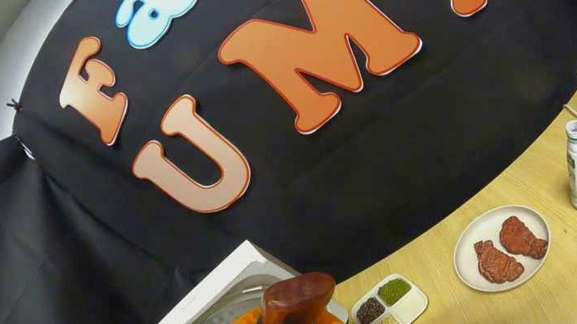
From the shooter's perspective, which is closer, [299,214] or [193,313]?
[193,313]

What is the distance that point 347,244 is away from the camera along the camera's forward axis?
70.6 centimetres

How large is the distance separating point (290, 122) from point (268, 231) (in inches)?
13.78

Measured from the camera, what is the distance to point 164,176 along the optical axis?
2.180 ft

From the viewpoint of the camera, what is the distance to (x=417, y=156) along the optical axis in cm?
58.5

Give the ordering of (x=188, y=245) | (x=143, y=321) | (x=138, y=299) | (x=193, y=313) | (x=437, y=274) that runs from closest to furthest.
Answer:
(x=193, y=313) < (x=437, y=274) < (x=143, y=321) < (x=138, y=299) < (x=188, y=245)

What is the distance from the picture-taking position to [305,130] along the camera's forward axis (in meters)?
0.582

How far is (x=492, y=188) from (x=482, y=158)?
0.358 ft

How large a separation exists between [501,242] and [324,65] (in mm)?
548

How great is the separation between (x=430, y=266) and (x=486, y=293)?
0.171 meters

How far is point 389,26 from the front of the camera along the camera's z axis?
47.2 centimetres

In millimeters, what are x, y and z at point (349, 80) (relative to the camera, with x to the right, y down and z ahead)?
(131, -200, 532)

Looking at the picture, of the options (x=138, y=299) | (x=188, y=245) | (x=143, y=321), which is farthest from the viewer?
(x=188, y=245)

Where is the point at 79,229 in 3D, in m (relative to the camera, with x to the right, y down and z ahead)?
(-0.691, 0.230, 0.638)

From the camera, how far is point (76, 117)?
621 millimetres

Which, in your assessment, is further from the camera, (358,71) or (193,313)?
(358,71)

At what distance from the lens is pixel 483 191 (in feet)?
1.702

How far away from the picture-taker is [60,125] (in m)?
0.636

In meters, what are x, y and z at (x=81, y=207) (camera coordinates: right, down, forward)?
(-0.733, 0.158, 0.705)

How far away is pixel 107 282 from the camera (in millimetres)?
566

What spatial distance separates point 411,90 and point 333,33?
0.219m

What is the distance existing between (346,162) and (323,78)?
8.93 inches

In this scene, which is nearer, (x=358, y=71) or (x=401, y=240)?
(x=358, y=71)
